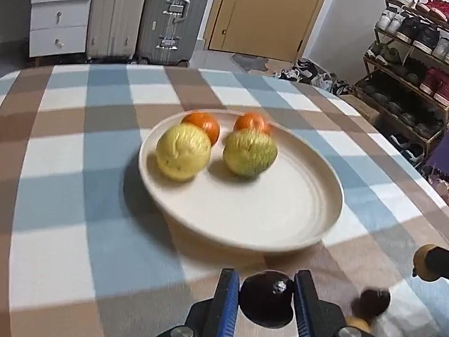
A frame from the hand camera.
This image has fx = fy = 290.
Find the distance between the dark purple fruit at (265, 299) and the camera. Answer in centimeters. ~11.6 centimeters
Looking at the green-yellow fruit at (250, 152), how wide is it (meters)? ~0.048 meters
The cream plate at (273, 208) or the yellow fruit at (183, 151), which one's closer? the yellow fruit
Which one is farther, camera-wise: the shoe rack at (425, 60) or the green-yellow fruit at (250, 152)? the shoe rack
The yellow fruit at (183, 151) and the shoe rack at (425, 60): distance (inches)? ~68.9 inches
